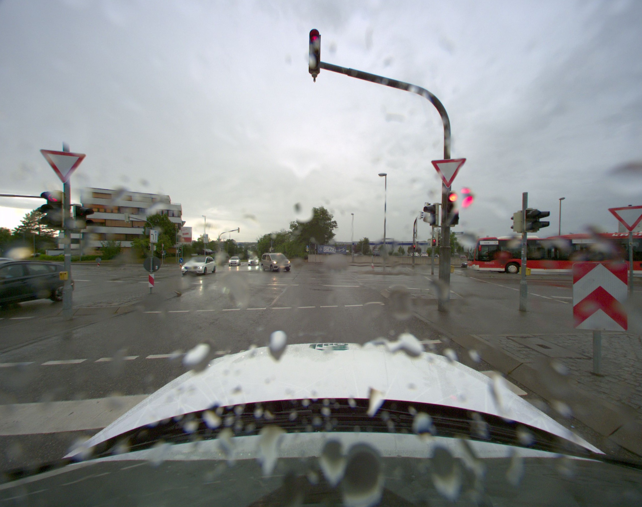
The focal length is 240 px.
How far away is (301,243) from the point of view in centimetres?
5919

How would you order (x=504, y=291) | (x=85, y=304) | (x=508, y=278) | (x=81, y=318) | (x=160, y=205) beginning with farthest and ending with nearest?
(x=160, y=205)
(x=504, y=291)
(x=85, y=304)
(x=81, y=318)
(x=508, y=278)

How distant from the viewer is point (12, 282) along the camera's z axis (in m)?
7.21

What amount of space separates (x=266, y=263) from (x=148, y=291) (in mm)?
15007

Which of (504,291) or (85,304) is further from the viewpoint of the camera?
(504,291)

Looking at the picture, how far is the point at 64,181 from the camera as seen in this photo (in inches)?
228

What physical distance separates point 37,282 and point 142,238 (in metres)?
54.4

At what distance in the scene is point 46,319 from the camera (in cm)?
588

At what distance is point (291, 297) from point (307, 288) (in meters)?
2.33

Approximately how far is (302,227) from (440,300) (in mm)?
45754

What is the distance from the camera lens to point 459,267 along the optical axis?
28.8 meters

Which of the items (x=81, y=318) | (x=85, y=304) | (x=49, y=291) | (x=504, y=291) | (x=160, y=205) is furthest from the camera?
(x=160, y=205)

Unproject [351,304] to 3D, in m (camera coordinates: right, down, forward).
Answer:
(0.77, 1.54, 7.16)

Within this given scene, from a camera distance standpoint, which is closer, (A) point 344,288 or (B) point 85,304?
(B) point 85,304

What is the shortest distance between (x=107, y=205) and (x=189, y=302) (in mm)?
66906

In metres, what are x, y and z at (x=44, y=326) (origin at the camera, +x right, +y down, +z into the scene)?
(-6.24, 1.63, 5.33)

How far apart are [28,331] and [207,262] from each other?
55.7 ft

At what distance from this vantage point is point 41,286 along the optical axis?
8065 millimetres

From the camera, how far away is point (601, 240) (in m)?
19.2

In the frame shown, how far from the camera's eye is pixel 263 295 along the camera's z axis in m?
9.00

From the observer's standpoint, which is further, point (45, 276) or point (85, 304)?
point (45, 276)

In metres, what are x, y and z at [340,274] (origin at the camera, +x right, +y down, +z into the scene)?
(1.14, 1.68, 18.19)

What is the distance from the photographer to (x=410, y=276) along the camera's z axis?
16300 mm
